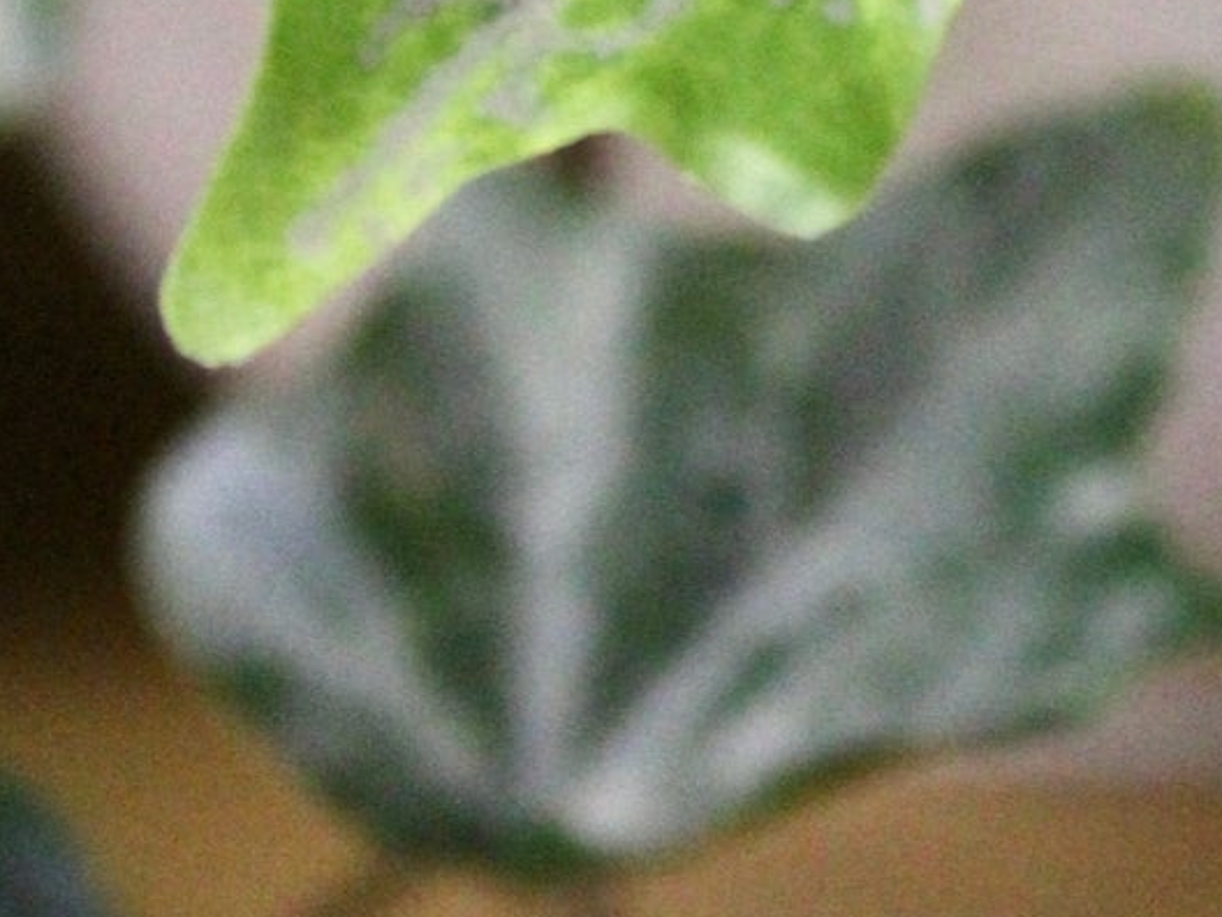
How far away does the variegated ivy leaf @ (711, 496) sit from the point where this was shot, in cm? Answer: around 29 centimetres
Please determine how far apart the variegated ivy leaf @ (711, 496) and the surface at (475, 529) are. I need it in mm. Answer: around 11 millimetres
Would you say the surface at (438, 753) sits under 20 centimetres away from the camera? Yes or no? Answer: no
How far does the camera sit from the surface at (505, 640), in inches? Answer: around 11 inches
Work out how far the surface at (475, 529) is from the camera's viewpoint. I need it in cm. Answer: around 29 centimetres
